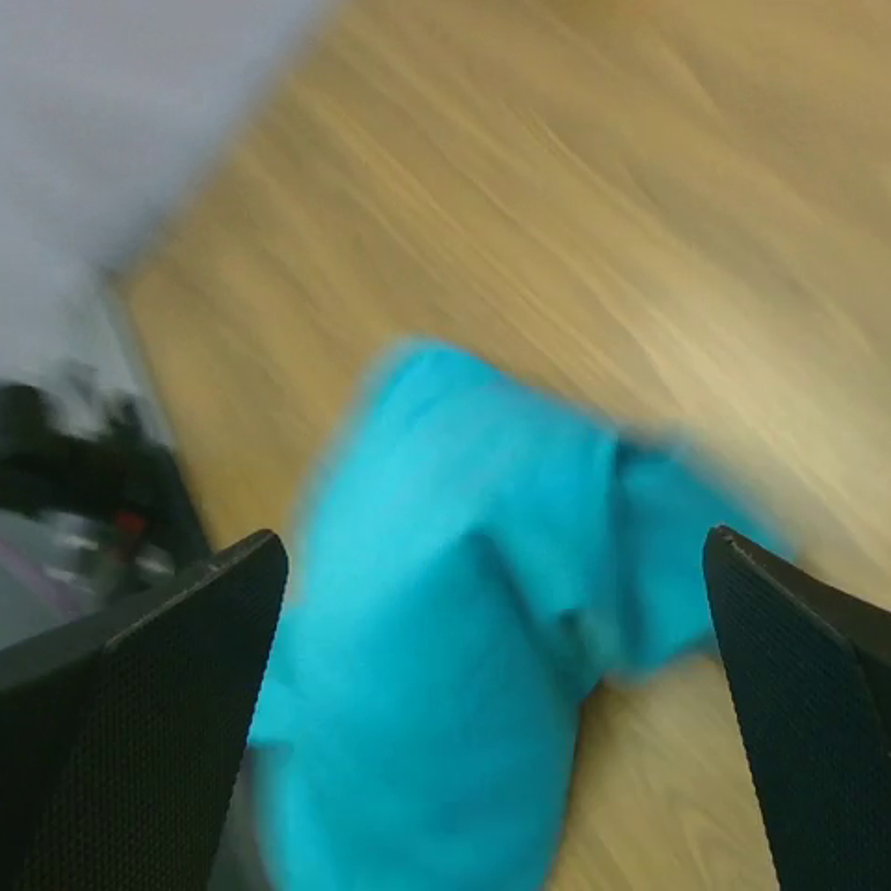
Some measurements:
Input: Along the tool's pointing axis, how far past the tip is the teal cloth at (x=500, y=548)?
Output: ~103 mm
